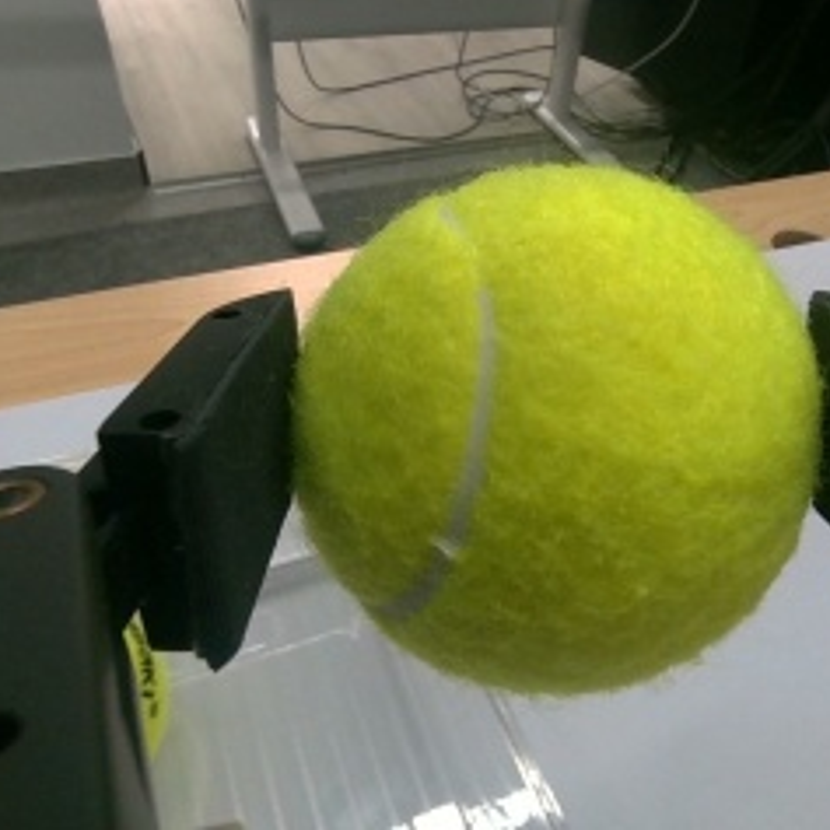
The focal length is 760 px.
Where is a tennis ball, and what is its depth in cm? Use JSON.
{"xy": [558, 383], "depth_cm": 8.0}
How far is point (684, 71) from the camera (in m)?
1.925
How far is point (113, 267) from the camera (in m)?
1.423
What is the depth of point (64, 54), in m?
1.399
